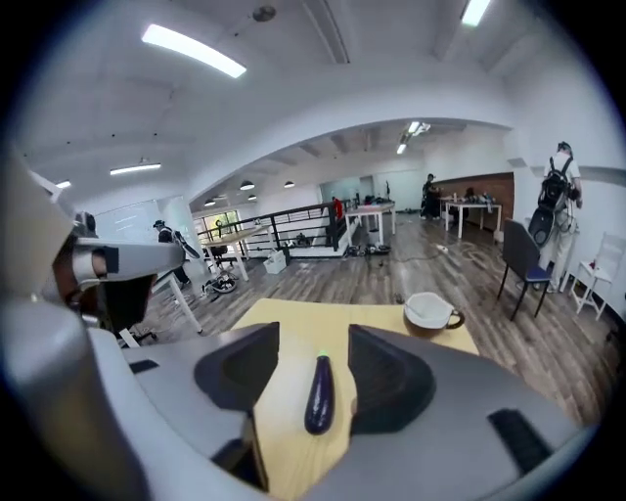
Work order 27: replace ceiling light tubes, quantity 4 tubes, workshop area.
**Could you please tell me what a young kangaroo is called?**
A joey.

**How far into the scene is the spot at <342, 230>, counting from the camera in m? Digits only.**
3.57

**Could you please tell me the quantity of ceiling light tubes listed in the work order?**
The work order lists 4 tubes.

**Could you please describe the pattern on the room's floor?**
The floor has a wood-grain plank pattern in greyish-brown tones.

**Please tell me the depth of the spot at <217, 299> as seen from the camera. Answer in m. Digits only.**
2.05

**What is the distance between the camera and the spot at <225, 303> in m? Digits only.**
1.92

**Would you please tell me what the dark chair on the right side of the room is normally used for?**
It is normally used for sitting on.

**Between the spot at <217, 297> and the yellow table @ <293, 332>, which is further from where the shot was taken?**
spot at <217, 297>

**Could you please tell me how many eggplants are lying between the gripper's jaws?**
There is one eggplant between the jaws.

